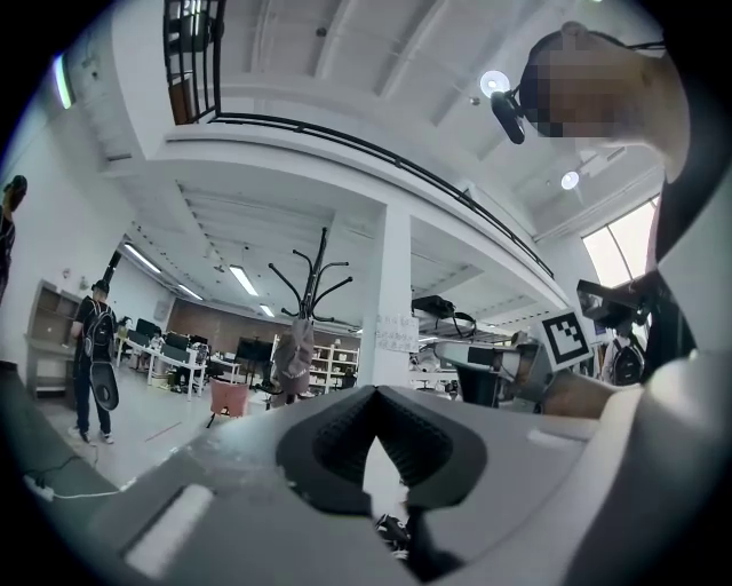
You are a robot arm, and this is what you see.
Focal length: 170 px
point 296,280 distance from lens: 309 centimetres
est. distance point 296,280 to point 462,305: 341 centimetres
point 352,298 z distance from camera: 361 centimetres
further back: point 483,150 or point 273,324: point 273,324
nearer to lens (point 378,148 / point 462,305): point 378,148
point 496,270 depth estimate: 181 centimetres
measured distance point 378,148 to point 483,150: 251 centimetres
